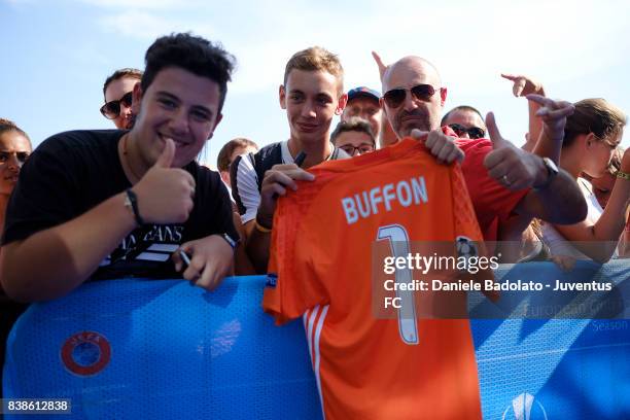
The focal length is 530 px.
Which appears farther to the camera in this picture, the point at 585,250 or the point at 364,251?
the point at 585,250

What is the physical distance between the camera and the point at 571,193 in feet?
7.61

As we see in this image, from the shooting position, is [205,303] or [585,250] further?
[585,250]

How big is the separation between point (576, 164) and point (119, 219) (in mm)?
2672

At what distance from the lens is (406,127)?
2932mm

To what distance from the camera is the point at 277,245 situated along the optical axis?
225 centimetres

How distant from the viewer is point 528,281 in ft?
8.97

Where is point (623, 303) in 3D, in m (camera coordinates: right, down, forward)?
(1.76, 0.53, 3.03)

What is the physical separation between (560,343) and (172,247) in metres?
2.05

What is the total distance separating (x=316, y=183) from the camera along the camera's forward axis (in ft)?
7.64

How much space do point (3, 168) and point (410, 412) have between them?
3196 mm

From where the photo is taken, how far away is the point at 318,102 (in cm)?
321

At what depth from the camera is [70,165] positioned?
76.9 inches

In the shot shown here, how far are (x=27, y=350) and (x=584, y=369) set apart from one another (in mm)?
2666

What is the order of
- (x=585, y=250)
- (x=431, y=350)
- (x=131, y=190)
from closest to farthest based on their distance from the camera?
(x=131, y=190), (x=431, y=350), (x=585, y=250)

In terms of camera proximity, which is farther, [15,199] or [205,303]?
[205,303]

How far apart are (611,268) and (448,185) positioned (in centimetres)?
136

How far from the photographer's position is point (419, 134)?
2.35 metres

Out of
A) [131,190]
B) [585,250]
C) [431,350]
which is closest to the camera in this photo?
[131,190]

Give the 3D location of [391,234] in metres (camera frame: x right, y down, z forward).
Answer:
(0.33, 0.10, 2.29)

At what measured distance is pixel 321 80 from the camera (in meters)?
3.20

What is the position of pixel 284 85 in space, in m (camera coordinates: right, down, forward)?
(-0.20, -0.80, 3.42)

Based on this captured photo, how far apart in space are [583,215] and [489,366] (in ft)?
2.75
